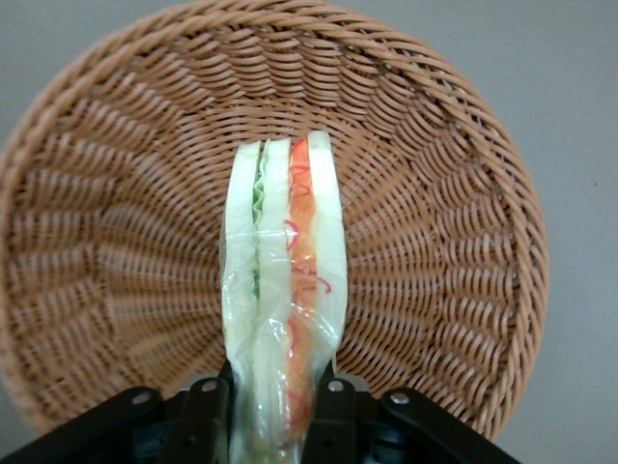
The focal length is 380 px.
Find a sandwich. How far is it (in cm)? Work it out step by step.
Position in the image: (286, 290)
Endpoints: (222, 297), (347, 297)
Size in pixels = 347 - 222 = 125 px
Actual size ≈ 4.7 cm
Depth = focal length * actual size / size in pixels = 380 * 4.7 / 125 = 14.3 cm
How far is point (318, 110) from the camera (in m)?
0.220
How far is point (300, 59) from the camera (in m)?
0.192
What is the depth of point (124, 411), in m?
0.103
